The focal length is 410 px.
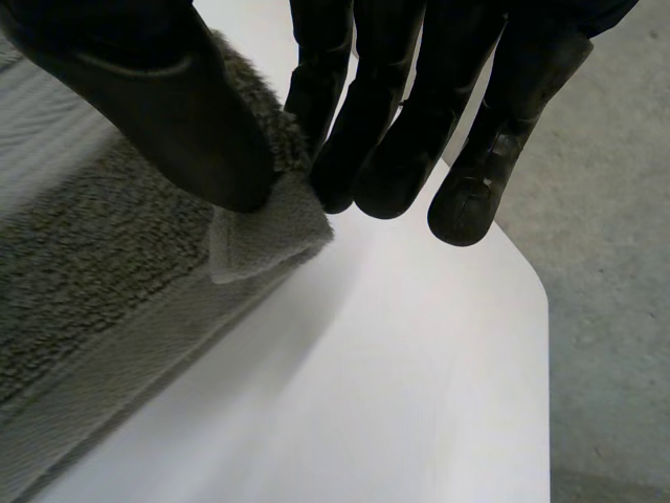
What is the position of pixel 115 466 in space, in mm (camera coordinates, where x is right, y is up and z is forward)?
(-77, -78, 145)

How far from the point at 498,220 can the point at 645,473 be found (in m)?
0.477

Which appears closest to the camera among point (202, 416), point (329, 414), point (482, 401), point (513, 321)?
point (202, 416)

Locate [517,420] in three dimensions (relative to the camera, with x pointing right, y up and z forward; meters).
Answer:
(0.157, -0.145, 0.344)

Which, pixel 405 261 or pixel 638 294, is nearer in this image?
pixel 405 261

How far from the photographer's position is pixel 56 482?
0.133 metres

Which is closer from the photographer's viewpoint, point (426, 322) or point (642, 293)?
point (426, 322)

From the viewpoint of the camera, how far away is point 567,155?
50.1 centimetres

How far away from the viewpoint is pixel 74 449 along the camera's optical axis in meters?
0.141

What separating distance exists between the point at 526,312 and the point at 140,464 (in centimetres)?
43.6

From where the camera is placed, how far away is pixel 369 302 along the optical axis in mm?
284

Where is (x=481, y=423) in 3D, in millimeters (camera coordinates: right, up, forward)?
(112, -131, 306)

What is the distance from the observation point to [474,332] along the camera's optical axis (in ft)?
1.197

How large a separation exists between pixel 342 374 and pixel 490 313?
0.226 m

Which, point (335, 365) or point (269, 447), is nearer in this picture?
point (269, 447)

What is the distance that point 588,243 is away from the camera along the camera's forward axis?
1.756 ft

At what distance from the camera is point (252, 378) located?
197 mm

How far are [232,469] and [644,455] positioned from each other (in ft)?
2.416

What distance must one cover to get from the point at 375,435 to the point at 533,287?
39.0cm

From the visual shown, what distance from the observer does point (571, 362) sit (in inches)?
24.39

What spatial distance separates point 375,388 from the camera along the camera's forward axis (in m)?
0.249

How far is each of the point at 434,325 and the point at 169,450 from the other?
222 mm

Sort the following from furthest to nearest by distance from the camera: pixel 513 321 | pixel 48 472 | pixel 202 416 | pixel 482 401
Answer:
pixel 513 321 > pixel 482 401 > pixel 202 416 > pixel 48 472
